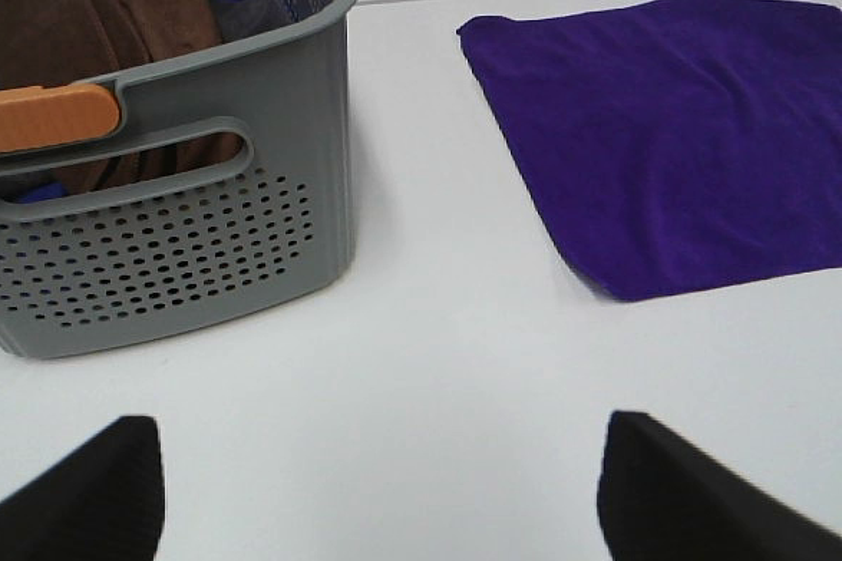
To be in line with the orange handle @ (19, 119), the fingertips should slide 14.1 centimetres left.
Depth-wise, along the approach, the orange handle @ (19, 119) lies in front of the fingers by 18.8 centimetres.
